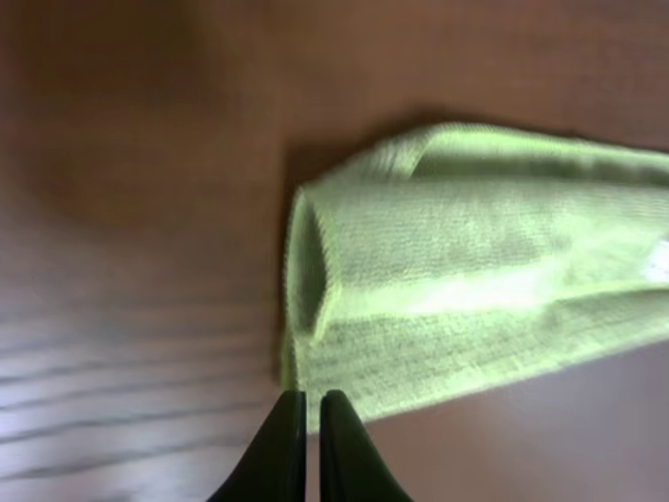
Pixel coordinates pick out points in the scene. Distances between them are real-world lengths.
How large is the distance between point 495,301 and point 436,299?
0.146 feet

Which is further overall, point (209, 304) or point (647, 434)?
point (647, 434)

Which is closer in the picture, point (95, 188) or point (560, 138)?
point (95, 188)

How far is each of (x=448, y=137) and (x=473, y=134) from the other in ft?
0.050

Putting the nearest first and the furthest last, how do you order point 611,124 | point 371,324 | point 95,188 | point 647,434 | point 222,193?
point 95,188
point 222,193
point 371,324
point 611,124
point 647,434

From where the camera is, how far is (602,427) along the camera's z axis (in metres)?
0.332

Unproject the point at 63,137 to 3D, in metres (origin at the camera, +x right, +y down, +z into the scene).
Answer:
(-0.080, -0.033, 0.129)

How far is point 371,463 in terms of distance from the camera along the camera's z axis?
6.3cm

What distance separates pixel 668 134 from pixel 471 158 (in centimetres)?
17.0

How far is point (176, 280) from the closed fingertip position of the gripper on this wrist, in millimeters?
81

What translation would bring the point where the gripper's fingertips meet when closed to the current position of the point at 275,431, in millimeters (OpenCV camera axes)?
(-4, -5, -23)

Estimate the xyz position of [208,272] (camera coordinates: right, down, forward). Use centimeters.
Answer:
(-4.5, 0.8, 16.0)

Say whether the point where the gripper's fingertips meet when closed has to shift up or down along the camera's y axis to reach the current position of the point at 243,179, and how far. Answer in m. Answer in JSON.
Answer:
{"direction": "up", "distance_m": 0.059}

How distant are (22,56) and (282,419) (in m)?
0.121

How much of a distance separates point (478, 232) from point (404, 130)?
0.169 feet

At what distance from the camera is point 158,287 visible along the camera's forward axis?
0.152 meters

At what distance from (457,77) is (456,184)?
0.050 metres

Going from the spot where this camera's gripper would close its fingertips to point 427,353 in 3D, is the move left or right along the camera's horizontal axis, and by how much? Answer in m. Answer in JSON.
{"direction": "right", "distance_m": 0.046}

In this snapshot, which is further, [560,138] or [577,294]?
[577,294]

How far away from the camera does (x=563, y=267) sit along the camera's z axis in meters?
0.230

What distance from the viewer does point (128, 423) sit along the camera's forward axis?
0.516 ft

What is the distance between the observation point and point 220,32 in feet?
0.475

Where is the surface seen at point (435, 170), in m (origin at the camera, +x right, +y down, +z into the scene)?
(0.043, -0.034, 0.195)

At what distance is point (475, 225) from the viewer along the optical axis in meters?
0.183

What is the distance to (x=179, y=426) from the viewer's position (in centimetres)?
16.8

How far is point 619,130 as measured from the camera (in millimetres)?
263

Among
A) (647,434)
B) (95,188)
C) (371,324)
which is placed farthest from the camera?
(647,434)
